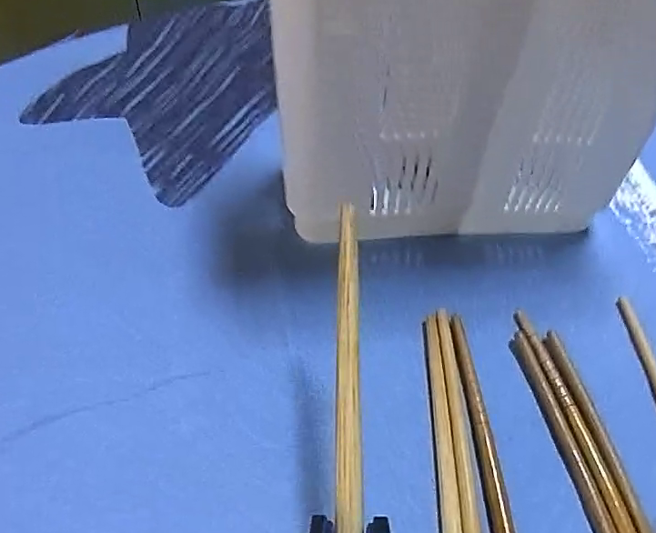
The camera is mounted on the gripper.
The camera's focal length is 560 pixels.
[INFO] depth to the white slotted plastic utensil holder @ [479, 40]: 5.9 inches.
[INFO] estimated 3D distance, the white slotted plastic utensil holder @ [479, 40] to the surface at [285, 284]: 4.6 inches.
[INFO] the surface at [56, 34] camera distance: 51.7 inches.
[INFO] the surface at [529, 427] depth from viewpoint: 7.3 inches.
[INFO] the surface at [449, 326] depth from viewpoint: 8.1 inches.
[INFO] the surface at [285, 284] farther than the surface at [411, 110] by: 1.8 inches.
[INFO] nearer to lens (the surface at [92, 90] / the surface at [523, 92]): The surface at [523, 92].
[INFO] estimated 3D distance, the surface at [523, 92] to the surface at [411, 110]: 1.4 inches.
